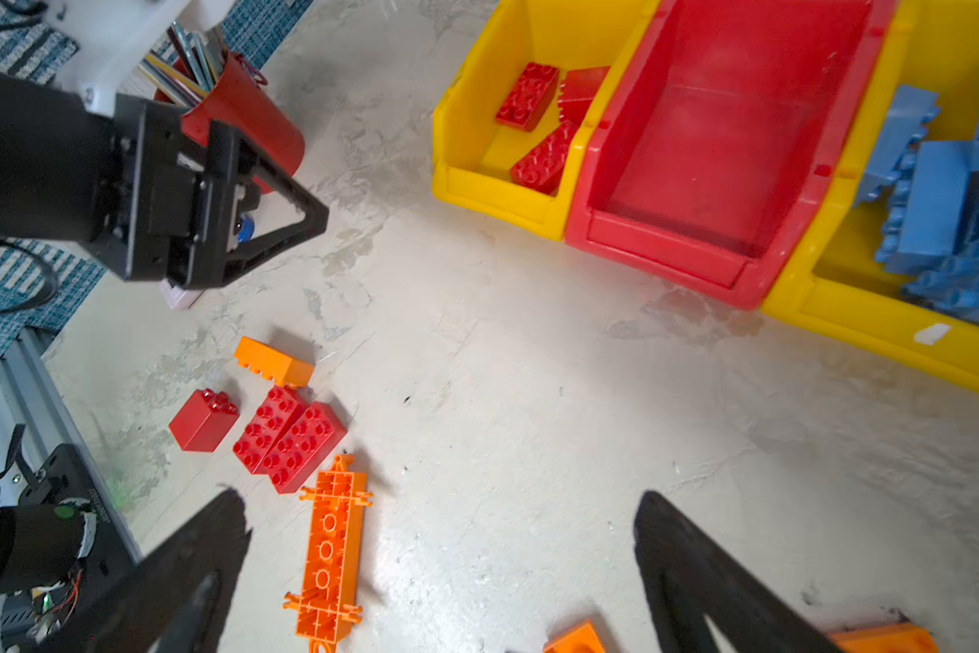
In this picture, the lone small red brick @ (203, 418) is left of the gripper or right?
left
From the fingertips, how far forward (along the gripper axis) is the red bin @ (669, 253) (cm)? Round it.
about 18cm
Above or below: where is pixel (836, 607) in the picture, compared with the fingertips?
below
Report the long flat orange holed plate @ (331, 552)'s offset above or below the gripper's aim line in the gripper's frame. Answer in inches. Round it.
down: 7in
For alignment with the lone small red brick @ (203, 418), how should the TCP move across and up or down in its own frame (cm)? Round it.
left: 21cm / down: 16cm
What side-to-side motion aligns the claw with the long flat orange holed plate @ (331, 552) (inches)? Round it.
left: 3in
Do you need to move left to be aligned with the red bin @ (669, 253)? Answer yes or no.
no
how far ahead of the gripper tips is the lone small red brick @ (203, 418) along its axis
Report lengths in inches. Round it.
about 8in
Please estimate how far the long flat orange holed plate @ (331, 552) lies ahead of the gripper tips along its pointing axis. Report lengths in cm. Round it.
about 11cm
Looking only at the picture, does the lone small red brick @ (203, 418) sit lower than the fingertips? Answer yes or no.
no
